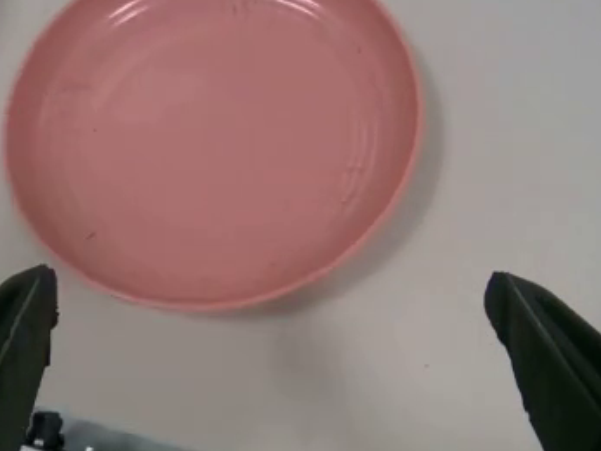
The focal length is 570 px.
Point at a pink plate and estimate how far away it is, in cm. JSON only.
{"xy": [213, 122], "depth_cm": 27.3}
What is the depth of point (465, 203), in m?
0.252
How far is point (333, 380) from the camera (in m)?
0.231
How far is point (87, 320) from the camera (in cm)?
24.5
